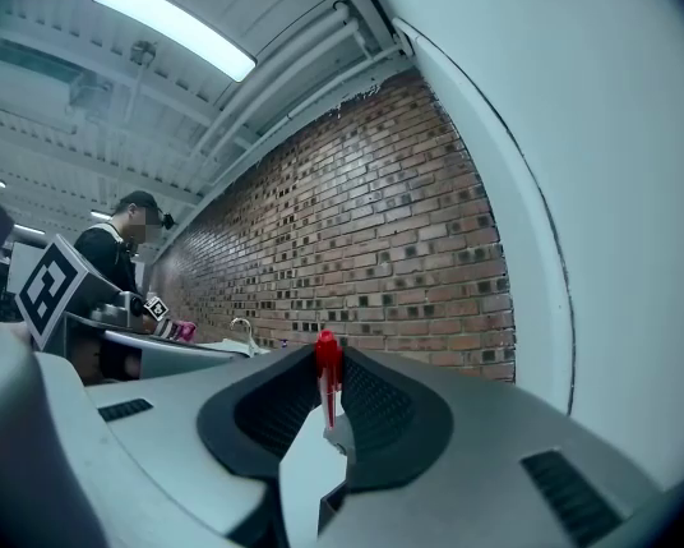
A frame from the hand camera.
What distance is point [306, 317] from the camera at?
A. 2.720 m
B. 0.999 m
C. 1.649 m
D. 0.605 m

B. 0.999 m

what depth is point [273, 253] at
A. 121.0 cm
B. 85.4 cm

A. 121.0 cm

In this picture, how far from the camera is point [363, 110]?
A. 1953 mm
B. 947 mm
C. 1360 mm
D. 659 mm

B. 947 mm

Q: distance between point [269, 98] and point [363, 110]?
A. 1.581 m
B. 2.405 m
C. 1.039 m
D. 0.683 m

C. 1.039 m

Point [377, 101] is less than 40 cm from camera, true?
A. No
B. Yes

A. No

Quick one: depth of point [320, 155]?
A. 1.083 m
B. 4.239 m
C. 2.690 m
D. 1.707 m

A. 1.083 m

